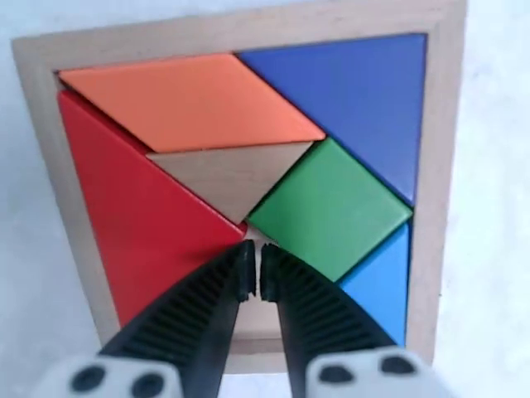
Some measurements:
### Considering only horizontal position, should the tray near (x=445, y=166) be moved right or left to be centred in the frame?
Left.

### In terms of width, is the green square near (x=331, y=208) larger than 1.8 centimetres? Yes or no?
Yes.

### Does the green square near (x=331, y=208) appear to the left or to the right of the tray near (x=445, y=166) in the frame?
Left.

